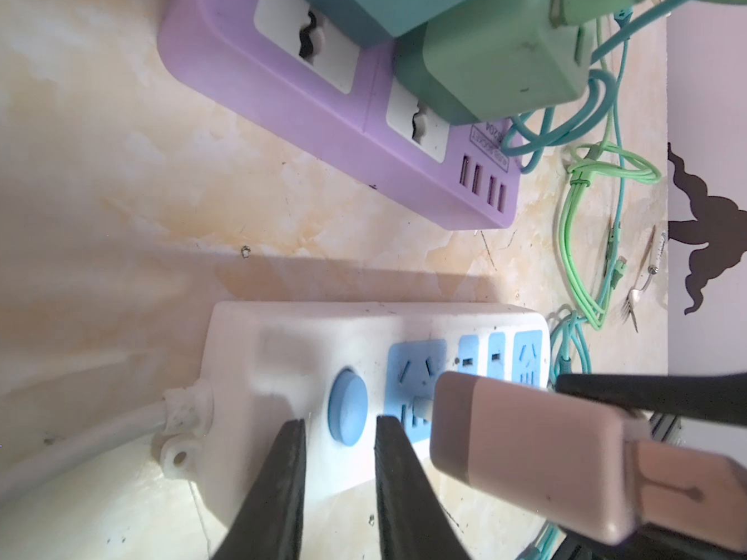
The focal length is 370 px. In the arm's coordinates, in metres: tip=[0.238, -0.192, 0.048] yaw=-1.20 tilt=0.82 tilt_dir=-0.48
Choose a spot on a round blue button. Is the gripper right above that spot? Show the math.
Round blue button: pixel (347, 408)
Where the gripper would land: (306, 426)
Error right in the image ≈ 0.013 m
Error up in the image ≈ 0.003 m
Image right, in the arm's axes = (cos(yaw), sin(yaw)) = (cos(-1.20), sin(-1.20)) = (0.362, -0.932)
Image up, in the arm's axes = (-sin(yaw), cos(yaw)) = (0.932, 0.362)
Move = error right * image right + error up * image up = 0.013 * (0.362, -0.932) + 0.003 * (0.932, 0.362) = (0.008, -0.011) m
Target = tip + move = (0.238, -0.192) + (0.008, -0.011) = (0.246, -0.203) m
Length of the move = sqrt(0.008^2 + (-0.011)^2) = 0.014 m
Lined up (within 0.02 m)? 0.014 < 0.02, so yes
